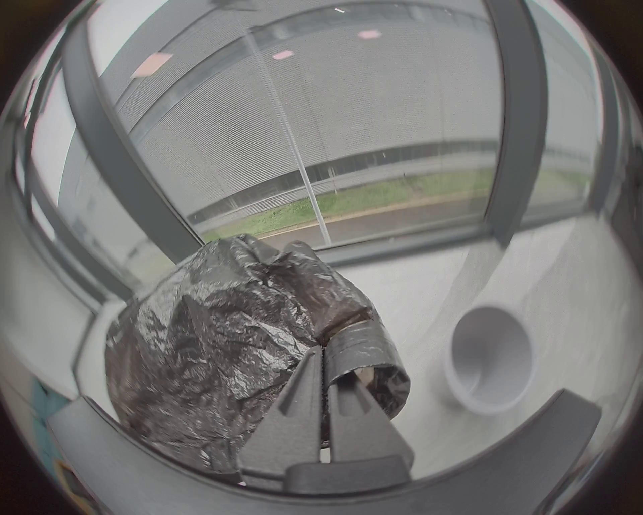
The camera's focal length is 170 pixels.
Estimate how far from the lens the surface at (410, 175) is. Reply in plain English.
=> Close to 20.8 in.
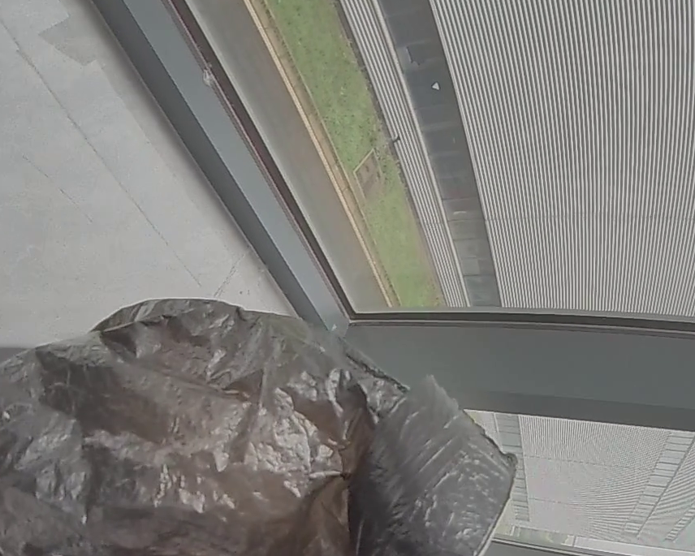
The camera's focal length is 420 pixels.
Estimate how far from the lens the surface at (270, 259) is. Reply in plain English.
=> Close to 28.5 in.
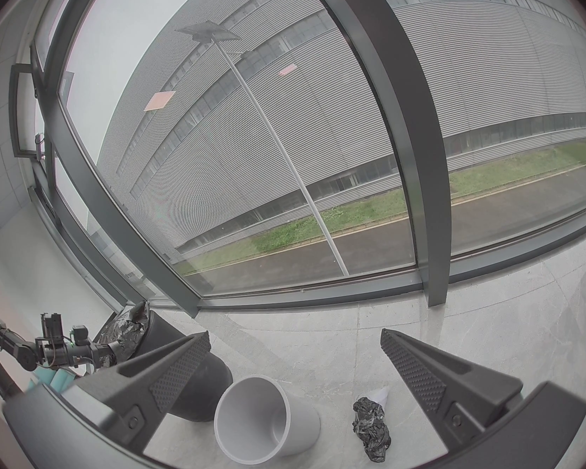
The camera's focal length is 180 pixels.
Estimate how far from the lens the surface at (156, 261) is. Reply in plain English.
=> Close to 40.8 in.
